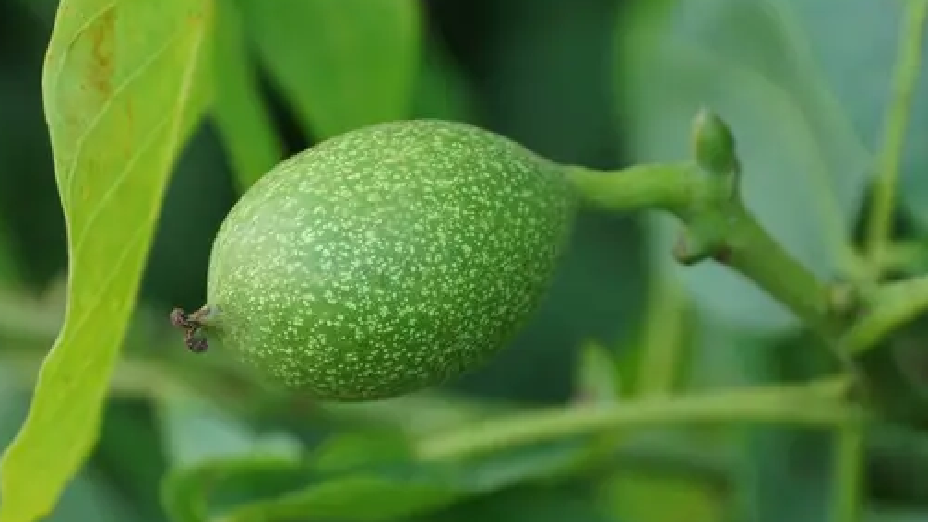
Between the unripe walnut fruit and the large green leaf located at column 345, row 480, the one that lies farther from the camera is the large green leaf.
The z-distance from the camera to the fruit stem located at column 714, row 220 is 0.26 metres.
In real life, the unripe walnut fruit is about 0.04 metres long.
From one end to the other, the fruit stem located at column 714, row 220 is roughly 0.03 metres.
